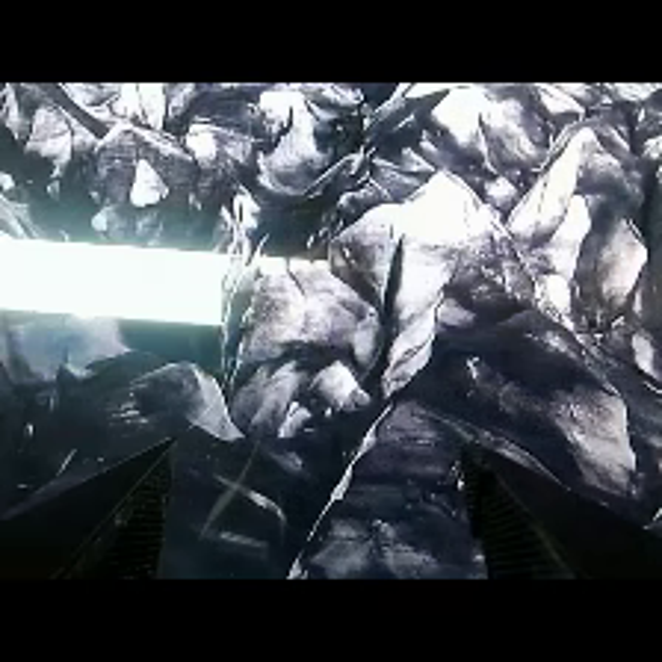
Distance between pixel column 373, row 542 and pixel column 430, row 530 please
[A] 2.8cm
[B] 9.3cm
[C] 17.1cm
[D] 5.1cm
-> [A]
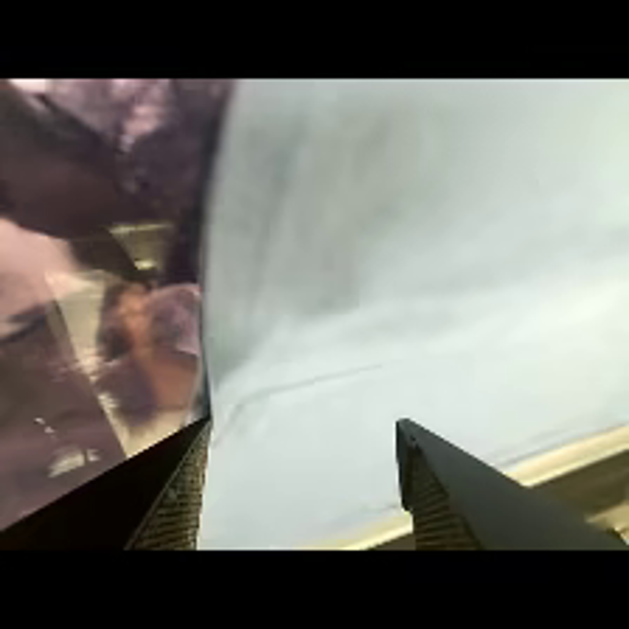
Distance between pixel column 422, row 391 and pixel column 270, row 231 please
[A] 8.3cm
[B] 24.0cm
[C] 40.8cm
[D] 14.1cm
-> [D]
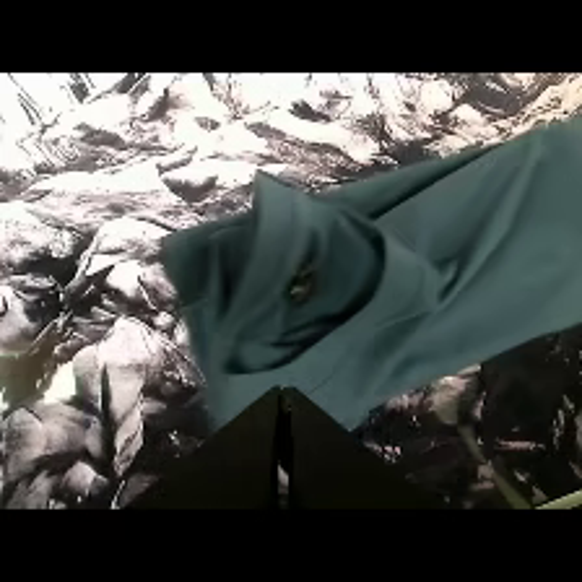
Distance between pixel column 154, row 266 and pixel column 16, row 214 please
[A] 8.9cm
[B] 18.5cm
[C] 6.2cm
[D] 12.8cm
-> [A]
